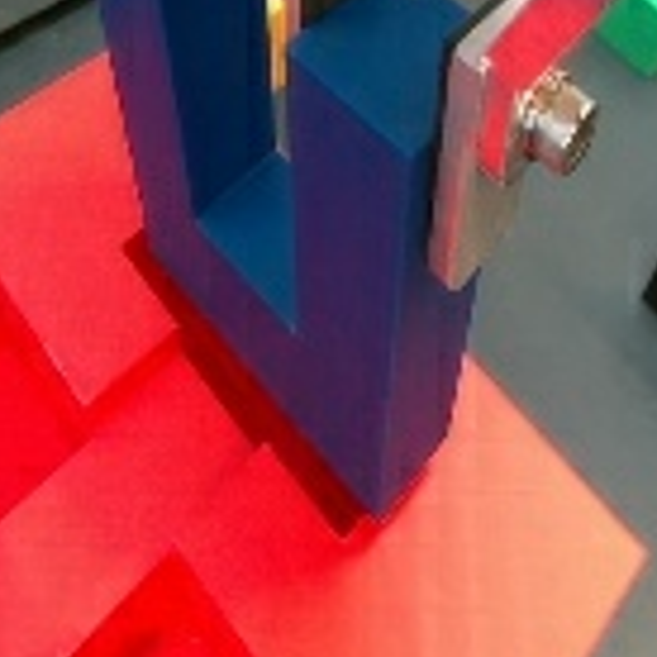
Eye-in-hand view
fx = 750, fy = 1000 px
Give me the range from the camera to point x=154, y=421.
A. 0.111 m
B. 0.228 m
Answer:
B. 0.228 m
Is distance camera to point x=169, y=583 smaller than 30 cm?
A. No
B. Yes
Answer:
B. Yes
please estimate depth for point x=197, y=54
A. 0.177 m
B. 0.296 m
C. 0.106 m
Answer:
A. 0.177 m
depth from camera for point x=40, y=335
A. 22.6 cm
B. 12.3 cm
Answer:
A. 22.6 cm
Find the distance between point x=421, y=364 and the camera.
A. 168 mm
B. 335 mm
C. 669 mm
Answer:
A. 168 mm
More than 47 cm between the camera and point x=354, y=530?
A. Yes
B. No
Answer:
B. No
